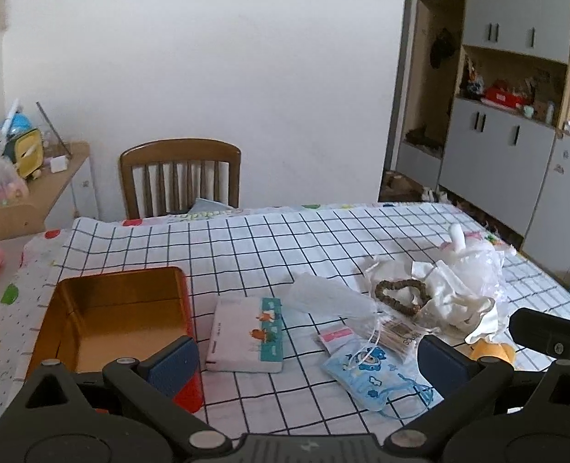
**cluttered side cabinet visible? Yes or no?**
Yes

**please estimate depth for the wooden chair at (181, 177)
Roughly is fine. Reply in plain English.**
Looks like 125 centimetres.

**So how far is the open red tin at (119, 313) from point (76, 96)? Roughly is fine. Reply in plain English.**
Straight line: 100 centimetres.

**Give a pixel on a white tissue pack, and its distance along the optical axis in cm.**
(247, 334), 38 centimetres

